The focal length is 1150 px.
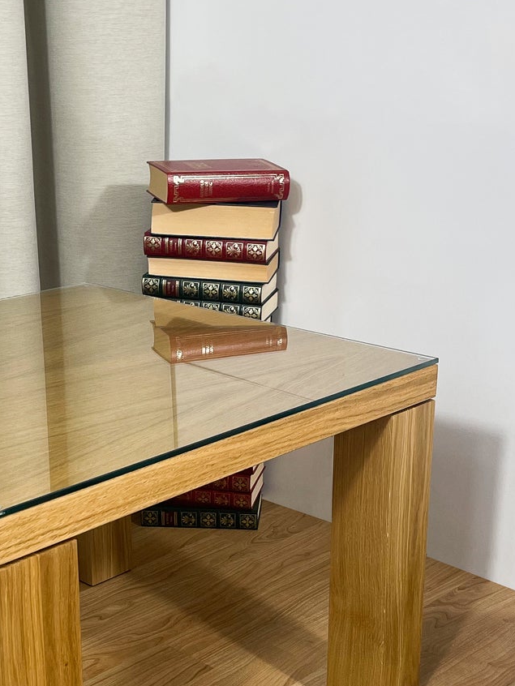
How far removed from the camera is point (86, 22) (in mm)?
1959

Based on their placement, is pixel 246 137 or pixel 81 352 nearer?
pixel 81 352

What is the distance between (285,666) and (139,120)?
991mm

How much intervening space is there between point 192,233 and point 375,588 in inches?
28.3

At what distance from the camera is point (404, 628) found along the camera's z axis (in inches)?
55.8

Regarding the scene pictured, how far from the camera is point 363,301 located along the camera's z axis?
192cm

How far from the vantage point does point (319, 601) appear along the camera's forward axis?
1751 mm

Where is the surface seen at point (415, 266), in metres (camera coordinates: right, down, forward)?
(0.25, -0.12, 1.84)

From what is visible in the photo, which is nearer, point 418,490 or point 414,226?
point 418,490

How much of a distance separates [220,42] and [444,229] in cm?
55

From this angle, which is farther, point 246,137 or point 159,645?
point 246,137

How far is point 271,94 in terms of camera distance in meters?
1.98

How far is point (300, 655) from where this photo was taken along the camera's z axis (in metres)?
1.60

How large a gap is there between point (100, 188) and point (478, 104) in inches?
26.4

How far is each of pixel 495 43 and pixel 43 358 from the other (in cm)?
80

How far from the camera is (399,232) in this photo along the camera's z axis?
1848mm

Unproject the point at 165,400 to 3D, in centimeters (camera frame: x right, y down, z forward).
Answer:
(-10, 6, 120)

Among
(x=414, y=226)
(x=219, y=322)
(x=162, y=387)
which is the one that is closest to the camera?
(x=162, y=387)

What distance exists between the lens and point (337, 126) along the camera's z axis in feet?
6.21

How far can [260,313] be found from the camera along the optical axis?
1890 millimetres

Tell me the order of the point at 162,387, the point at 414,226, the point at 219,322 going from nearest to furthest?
1. the point at 162,387
2. the point at 219,322
3. the point at 414,226

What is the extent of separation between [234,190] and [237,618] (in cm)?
67

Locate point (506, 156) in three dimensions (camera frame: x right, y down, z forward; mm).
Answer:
(357, -266, 1705)
